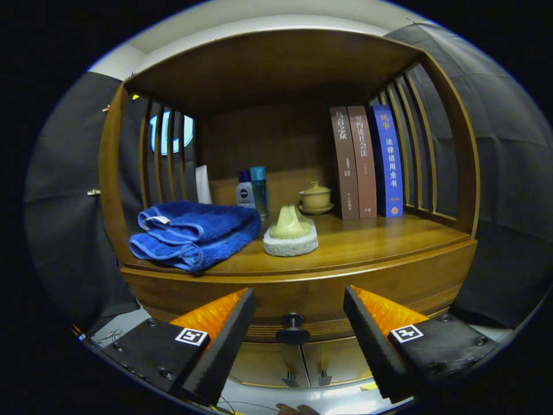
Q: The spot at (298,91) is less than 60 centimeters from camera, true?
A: yes
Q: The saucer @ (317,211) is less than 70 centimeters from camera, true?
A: yes
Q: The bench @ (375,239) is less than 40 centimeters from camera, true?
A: yes
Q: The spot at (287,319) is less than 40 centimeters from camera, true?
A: yes
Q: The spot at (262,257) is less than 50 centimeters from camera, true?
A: yes
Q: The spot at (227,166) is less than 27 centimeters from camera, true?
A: no
